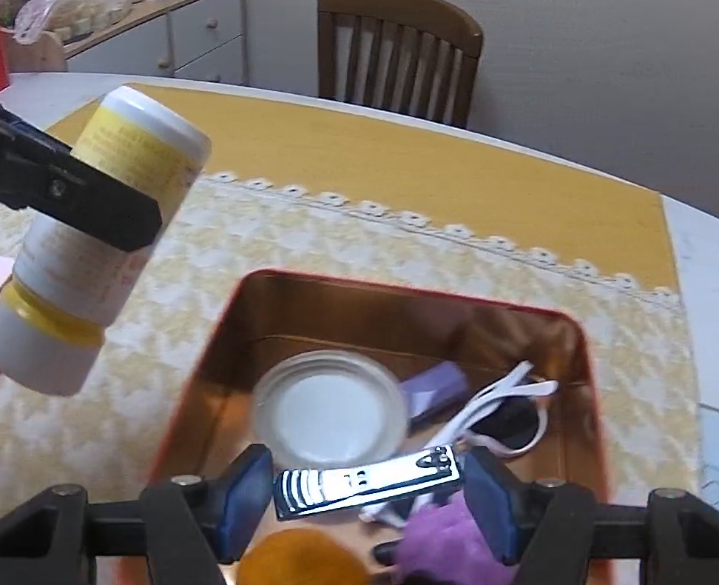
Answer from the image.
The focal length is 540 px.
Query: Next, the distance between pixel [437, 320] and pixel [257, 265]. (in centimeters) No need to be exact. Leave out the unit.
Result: 15
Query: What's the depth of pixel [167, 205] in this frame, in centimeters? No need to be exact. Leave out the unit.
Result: 17
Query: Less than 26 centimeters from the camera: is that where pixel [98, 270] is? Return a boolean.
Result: true
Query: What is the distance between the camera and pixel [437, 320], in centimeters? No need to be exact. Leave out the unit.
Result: 29
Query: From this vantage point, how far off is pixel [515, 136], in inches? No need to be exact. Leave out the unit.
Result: 48
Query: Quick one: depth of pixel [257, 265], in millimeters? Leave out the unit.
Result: 389
